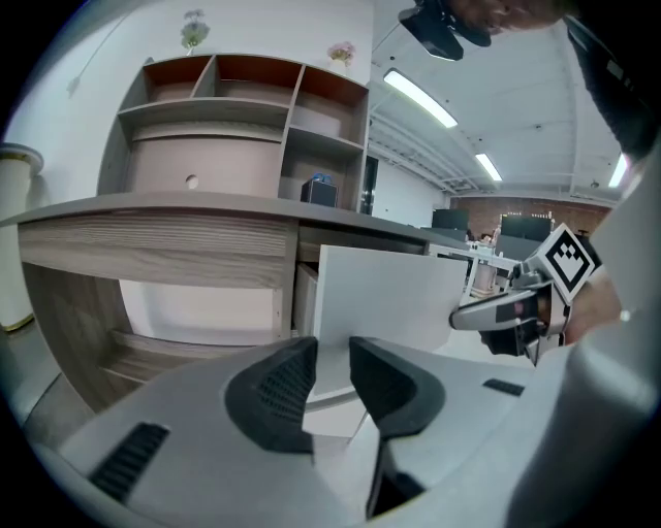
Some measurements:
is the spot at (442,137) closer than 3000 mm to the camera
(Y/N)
Y
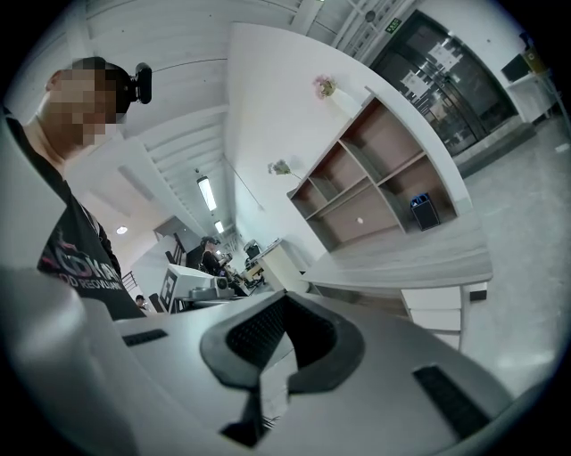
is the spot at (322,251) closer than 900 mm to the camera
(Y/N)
N
